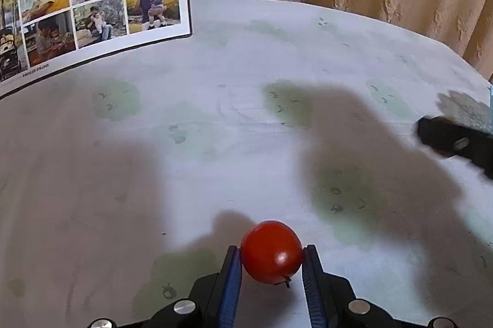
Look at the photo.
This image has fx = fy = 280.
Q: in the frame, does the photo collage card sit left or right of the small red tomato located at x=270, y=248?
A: left
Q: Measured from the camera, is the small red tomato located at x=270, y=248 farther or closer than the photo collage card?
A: closer
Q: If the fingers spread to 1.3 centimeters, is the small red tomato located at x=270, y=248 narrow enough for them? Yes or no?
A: No
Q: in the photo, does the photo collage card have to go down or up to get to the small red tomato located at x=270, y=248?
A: down
